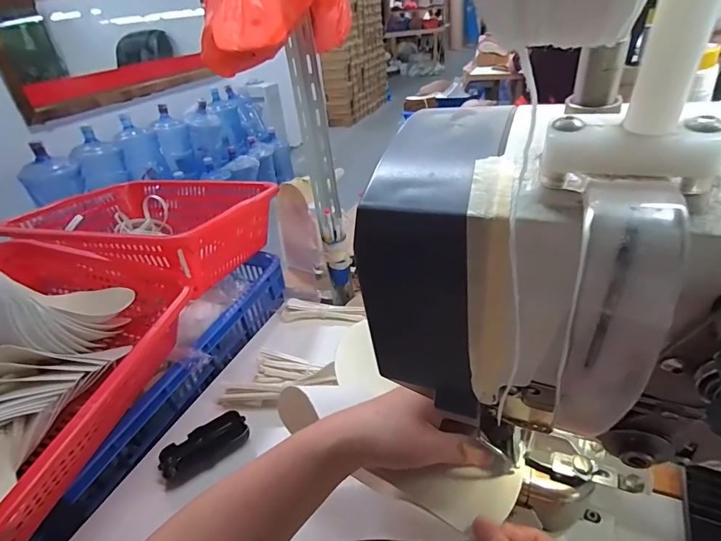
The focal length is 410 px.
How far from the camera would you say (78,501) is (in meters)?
0.492

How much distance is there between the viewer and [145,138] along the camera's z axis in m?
2.246

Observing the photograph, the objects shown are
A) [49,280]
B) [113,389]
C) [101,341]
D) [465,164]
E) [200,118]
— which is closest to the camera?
[465,164]

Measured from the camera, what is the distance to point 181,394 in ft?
2.118

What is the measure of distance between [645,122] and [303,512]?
32.5 centimetres

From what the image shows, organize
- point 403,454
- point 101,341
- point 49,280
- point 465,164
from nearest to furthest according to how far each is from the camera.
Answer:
point 465,164 → point 403,454 → point 101,341 → point 49,280

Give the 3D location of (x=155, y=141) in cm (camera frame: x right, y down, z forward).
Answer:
(-114.8, -72.4, 228.0)

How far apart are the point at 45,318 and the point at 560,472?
59.8cm

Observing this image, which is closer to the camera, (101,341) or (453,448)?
(453,448)

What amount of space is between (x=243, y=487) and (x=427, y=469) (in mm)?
136

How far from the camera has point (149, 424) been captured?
0.595 metres

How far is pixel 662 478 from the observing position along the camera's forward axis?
1.414 feet

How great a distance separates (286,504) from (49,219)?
0.791 metres

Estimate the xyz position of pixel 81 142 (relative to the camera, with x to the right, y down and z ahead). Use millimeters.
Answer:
(-1359, -622, 1983)

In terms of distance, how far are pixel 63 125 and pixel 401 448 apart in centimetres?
237.4

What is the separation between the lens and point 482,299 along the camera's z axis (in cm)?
16.5

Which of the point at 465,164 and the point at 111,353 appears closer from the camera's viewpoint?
the point at 465,164

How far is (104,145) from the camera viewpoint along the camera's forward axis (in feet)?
6.829

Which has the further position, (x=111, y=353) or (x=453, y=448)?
(x=111, y=353)

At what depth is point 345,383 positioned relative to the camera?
1.391ft

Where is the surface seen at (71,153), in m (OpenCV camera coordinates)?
(-1.358, -0.548, 1.912)

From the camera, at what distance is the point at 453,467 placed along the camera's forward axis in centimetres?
30.5

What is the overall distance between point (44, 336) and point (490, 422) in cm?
56.4
